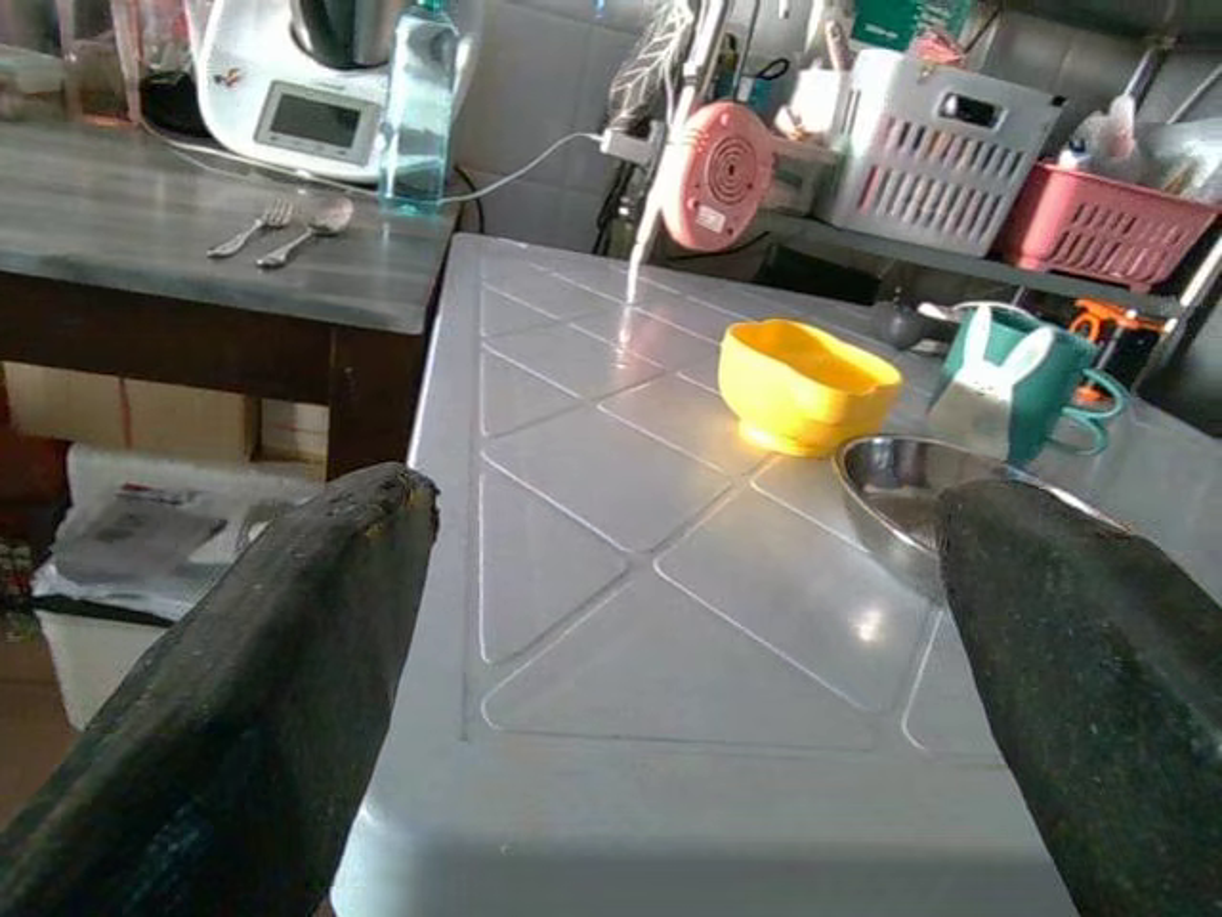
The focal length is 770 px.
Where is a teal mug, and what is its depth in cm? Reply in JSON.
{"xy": [1032, 373], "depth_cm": 46.0}
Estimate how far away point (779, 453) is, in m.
0.450
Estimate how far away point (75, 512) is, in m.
1.042
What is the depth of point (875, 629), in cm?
30.7
